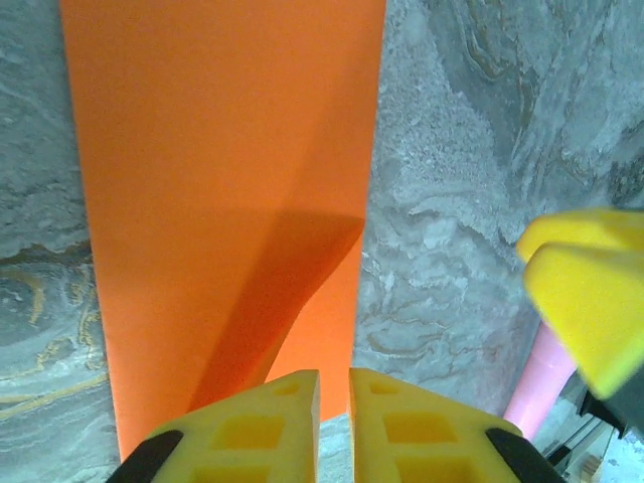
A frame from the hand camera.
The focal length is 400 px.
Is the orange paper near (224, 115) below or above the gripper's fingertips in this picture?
above
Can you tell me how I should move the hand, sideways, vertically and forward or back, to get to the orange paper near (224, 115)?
3.2 cm to the left, 5.5 cm up, 5.2 cm forward
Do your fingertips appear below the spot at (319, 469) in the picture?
no
